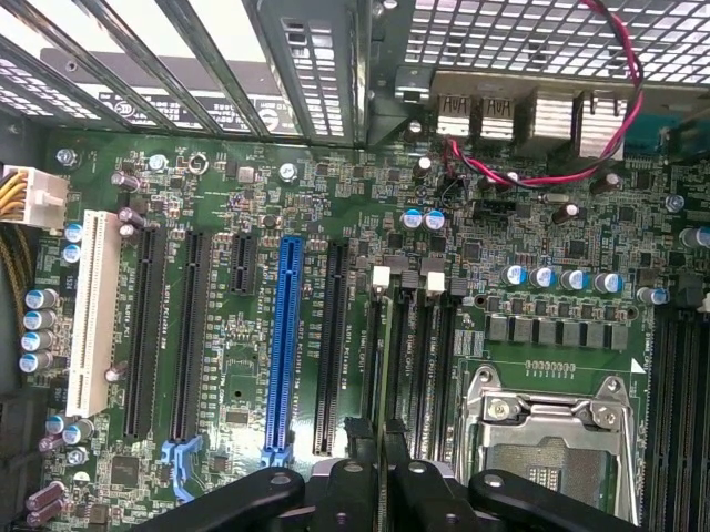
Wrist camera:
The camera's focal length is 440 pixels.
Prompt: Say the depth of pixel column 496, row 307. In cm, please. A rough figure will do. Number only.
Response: 19

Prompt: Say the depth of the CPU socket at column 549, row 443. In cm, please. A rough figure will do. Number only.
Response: 18

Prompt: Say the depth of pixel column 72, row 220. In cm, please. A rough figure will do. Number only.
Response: 19

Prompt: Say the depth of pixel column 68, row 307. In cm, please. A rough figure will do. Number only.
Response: 19

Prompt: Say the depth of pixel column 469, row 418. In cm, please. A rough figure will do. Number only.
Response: 19

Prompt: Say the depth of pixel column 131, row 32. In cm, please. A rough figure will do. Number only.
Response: 11

